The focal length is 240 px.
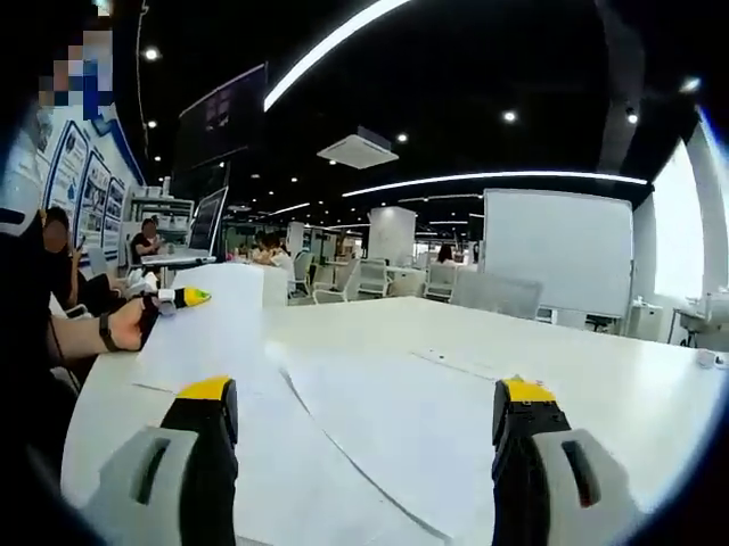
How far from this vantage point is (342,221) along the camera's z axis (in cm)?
521.4

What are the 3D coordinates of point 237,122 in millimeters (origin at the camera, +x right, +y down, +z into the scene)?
(-443, -536, 618)

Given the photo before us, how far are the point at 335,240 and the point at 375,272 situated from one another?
6.191 feet

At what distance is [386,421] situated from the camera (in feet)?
0.768

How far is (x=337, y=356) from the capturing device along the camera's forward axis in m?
0.413

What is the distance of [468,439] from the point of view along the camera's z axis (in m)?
0.194

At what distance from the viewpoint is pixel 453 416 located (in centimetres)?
24.0

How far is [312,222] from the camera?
5.094 metres

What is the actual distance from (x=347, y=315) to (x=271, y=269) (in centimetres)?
159.8

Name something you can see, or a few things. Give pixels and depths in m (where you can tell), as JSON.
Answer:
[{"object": "raised papers", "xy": [216, 324], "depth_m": 0.325}, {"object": "white table", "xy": [592, 364]}, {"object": "whiteboard", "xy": [558, 256], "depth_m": 0.884}]

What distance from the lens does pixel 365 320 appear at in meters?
0.684

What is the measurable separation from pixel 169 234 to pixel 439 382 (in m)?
5.113

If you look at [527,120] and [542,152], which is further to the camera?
[542,152]

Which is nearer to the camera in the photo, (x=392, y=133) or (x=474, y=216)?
(x=474, y=216)

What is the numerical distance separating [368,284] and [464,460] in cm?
351.4

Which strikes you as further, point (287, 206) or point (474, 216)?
point (287, 206)

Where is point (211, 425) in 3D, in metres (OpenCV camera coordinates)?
(-0.055, 0.054, 0.060)

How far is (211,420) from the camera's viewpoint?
63 millimetres
